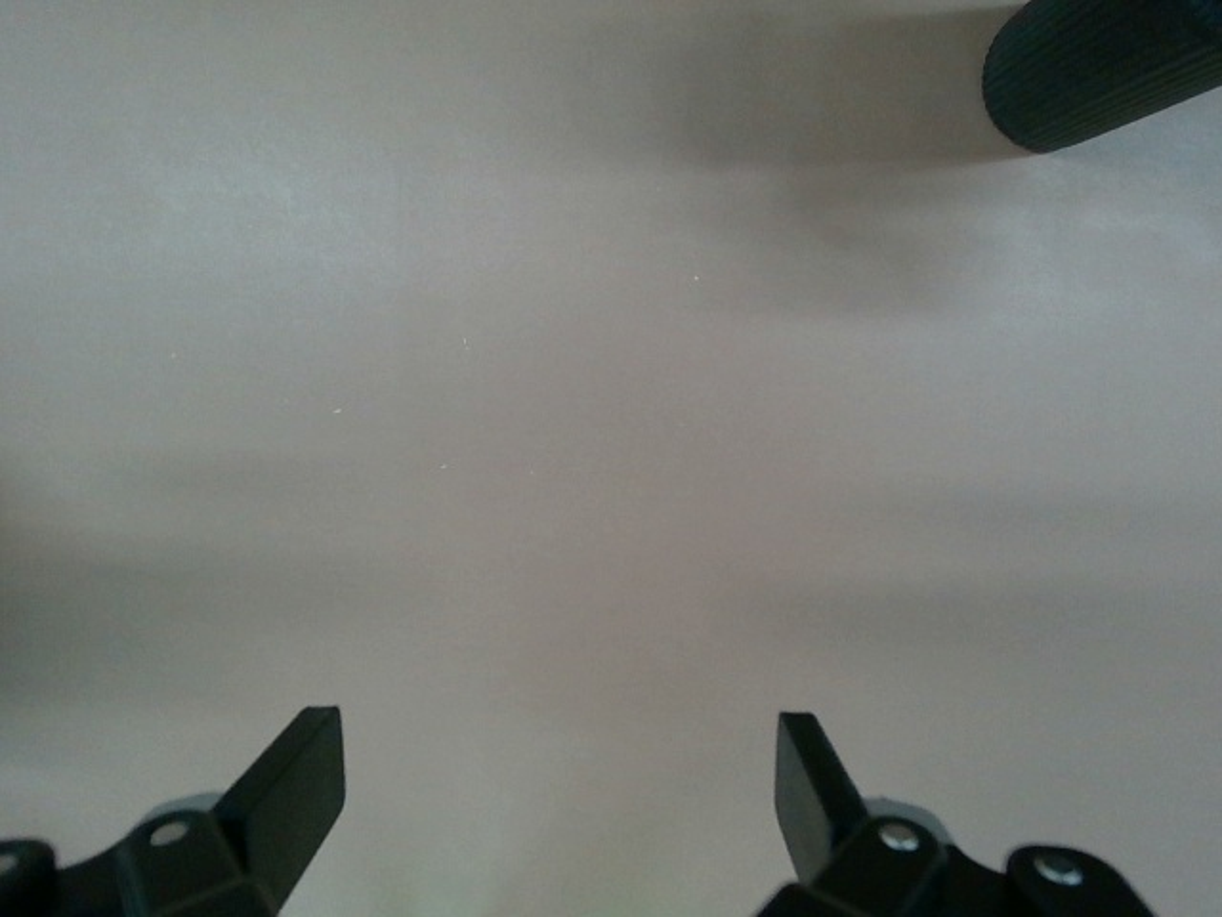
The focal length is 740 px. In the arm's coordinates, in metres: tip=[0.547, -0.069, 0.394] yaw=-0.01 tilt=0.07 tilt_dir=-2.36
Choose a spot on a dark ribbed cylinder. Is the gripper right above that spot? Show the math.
Dark ribbed cylinder: pixel (1075, 67)
Going straight down, the gripper lands at: (621, 455)
Error right in the picture ≈ 0.240 m
Error up in the picture ≈ 0.221 m
Picture right, in the arm's axes = (cos(yaw), sin(yaw)) = (cos(-0.01), sin(-0.01)) = (1.000, -0.010)
Picture up, in the arm's axes = (-sin(yaw), cos(yaw)) = (0.010, 1.000)
Move = error right * picture right + error up * picture up = 0.240 * (1.000, -0.010) + 0.221 * (0.010, 1.000) = (0.242, 0.219) m
New position = tip + move = (0.547, -0.069) + (0.242, 0.219) = (0.789, 0.150) m
Distance to move = sqrt(0.242^2 + 0.219^2) = 0.326 m
Lined up (within 0.02 m)? 0.326 >= 0.02, so no
